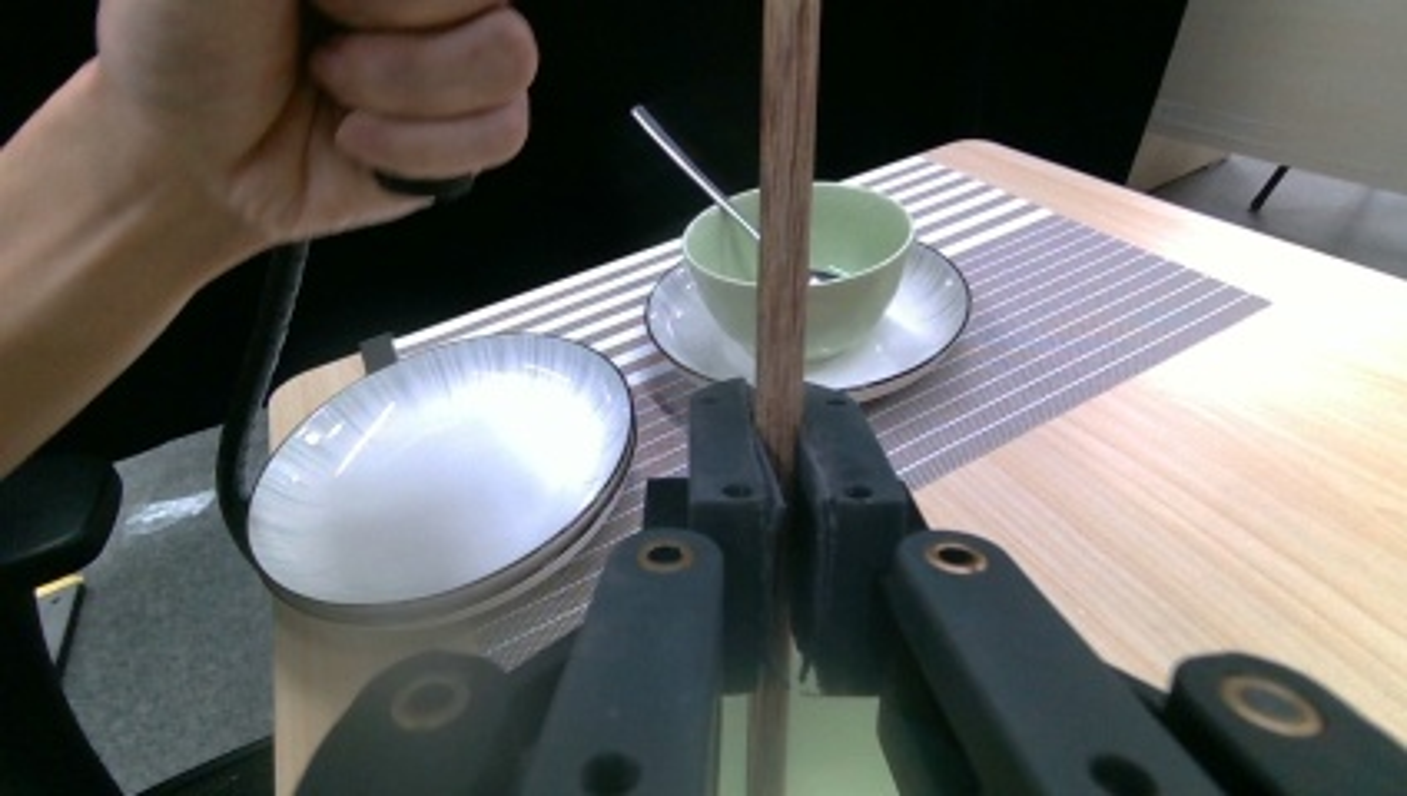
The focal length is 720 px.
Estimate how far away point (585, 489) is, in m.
0.33
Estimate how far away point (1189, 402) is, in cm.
34.7
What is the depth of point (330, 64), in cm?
15.9
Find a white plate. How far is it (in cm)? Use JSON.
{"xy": [436, 489], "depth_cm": 35.3}
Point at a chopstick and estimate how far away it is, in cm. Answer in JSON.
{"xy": [778, 273], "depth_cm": 8.9}
